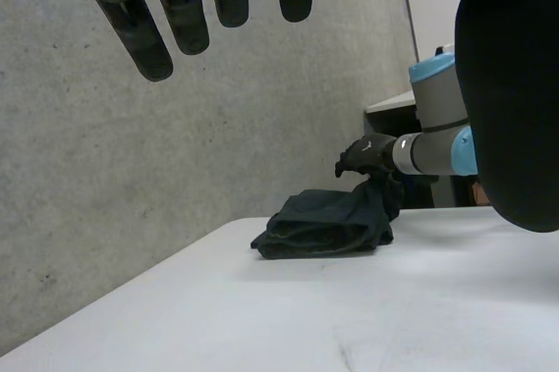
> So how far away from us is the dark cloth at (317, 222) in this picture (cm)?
~59.8 cm
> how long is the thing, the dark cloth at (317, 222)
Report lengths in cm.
~23.4 cm
